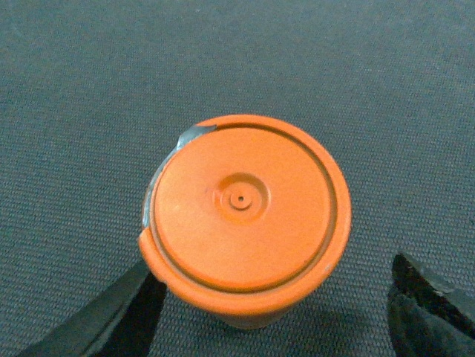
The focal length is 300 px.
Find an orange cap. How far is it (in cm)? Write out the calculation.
Position in the image: (248, 215)
Opposite edges: (201, 308), (293, 127)
Size in the image = √((293 - 201)² + (308 - 127)²) = 203 px
True size ≈ 4.9 cm
Depth = focal length × true size / size in the image = 300 × 4.9 / 203 = 7.2 cm
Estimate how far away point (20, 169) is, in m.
0.16
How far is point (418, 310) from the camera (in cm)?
8.3
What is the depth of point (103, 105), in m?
0.19
